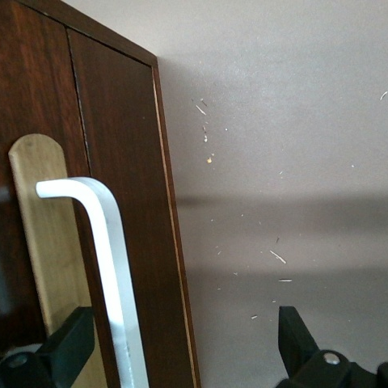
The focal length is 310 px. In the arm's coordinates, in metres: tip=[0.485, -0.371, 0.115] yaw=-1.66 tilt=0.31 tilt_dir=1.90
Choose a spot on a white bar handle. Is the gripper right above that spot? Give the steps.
White bar handle: at (111, 268)
Spot straight below the gripper: (234, 238)
Gap right in the image ≈ -0.021 m
Gap up in the image ≈ 0.039 m (measured parallel to the ground, though from here the point appears below the landing spot)
Image right, in the arm's axes = (cos(yaw), sin(yaw)) = (cos(-1.66), sin(-1.66)) = (-0.089, -0.996)
Image up, in the arm's axes = (-sin(yaw), cos(yaw)) = (0.996, -0.089)
Move = gap right × image right + gap up × image up = -0.021 × (-0.089, -0.996) + 0.039 × (0.996, -0.089) = (0.041, 0.017) m
New position = tip + move = (0.485, -0.371) + (0.041, 0.017) = (0.526, -0.354) m
Distance to move = √(0.041² + 0.017²) = 0.044 m
Lined up (within 0.02 m)? 0.044 ≥ 0.02, so no
